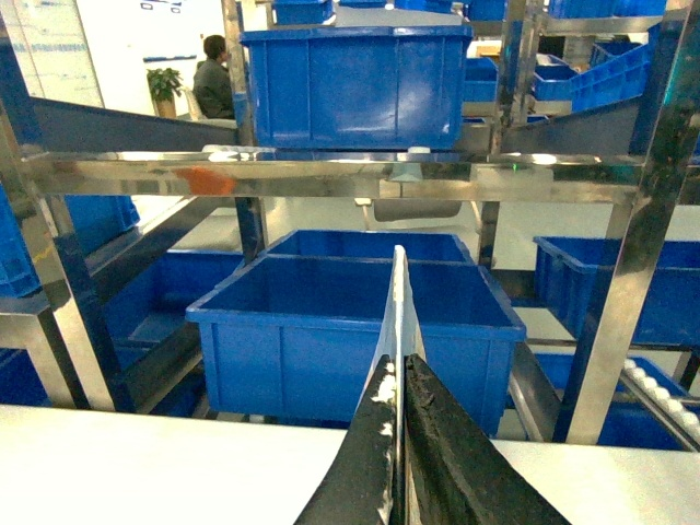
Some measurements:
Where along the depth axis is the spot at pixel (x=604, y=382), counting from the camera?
Close to 49 cm.
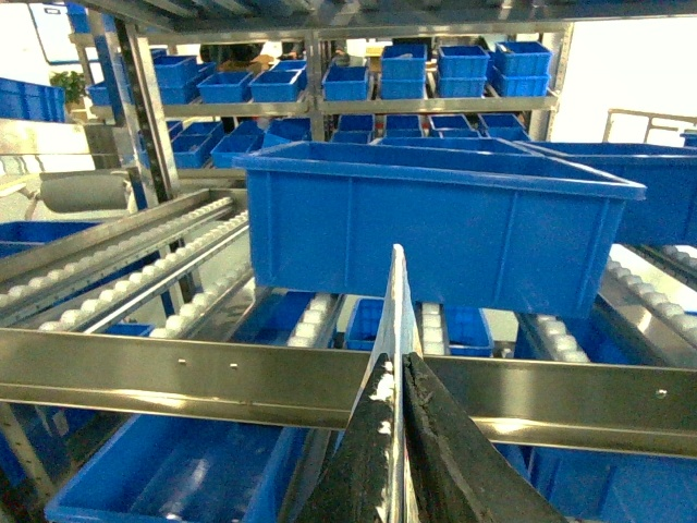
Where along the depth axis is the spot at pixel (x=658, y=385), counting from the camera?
Close to 43 cm.
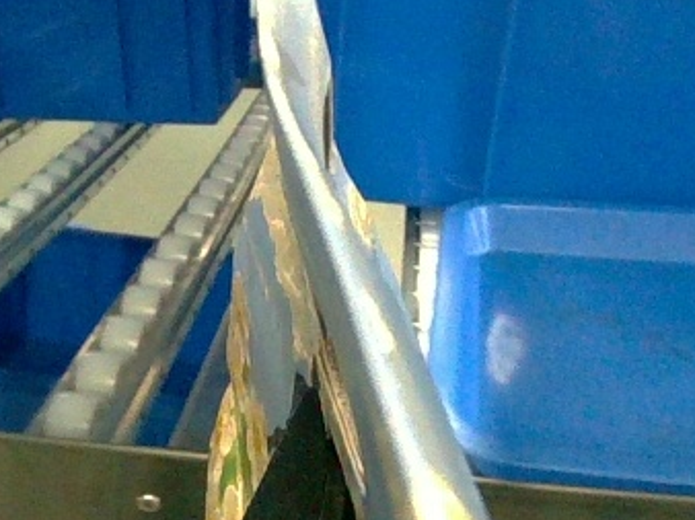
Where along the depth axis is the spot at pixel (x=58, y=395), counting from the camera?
Close to 44 cm.
